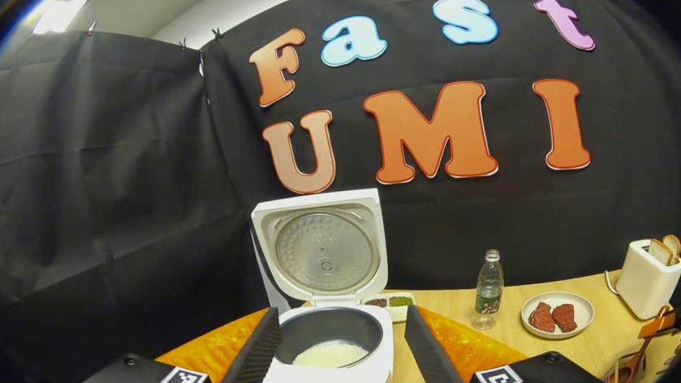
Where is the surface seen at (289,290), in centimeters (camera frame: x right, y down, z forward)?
(-11.1, 24.2, 52.1)

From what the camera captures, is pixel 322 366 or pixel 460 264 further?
pixel 460 264

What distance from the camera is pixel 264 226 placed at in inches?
19.10

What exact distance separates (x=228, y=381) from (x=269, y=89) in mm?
1105

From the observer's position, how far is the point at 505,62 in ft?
1.774

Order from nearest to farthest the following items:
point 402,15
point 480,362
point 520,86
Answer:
1. point 480,362
2. point 520,86
3. point 402,15

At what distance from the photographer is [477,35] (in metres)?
0.560

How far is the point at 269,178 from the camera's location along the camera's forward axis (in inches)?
43.43

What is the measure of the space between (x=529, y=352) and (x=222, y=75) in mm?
1608

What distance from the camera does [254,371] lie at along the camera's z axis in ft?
0.279

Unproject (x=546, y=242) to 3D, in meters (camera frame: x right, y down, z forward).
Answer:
(0.581, 0.151, 0.553)

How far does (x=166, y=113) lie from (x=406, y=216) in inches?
41.26

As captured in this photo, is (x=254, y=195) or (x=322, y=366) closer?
(x=322, y=366)

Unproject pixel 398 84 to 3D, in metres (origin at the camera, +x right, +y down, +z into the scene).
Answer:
(0.175, -0.369, 0.717)

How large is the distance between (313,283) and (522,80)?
0.792 m

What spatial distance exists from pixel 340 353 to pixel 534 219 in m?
0.621

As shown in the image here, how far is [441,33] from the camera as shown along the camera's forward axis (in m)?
0.613

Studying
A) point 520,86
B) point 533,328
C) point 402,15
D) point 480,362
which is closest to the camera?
point 480,362

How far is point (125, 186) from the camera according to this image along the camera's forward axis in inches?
25.74

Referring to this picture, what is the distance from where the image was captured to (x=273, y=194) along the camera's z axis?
1.113 m

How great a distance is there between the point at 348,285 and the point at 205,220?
718 millimetres

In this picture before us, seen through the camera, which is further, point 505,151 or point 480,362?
point 505,151

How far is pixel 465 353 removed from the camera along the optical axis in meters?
0.081
